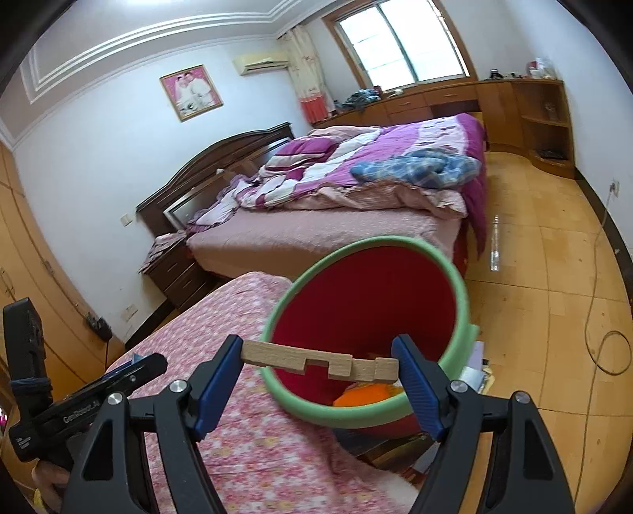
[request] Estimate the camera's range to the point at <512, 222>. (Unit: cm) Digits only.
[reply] 102.2
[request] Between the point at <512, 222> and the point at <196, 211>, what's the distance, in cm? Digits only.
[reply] 244.8
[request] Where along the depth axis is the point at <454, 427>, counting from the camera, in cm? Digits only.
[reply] 5.0
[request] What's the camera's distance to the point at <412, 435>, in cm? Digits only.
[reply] 32.3
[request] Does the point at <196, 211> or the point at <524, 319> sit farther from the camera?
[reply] point at <196, 211>
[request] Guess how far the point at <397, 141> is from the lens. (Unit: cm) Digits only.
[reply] 122.9
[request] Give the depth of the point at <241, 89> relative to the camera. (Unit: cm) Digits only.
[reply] 220.3
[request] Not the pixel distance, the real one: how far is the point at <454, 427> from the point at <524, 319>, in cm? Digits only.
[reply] 93.9
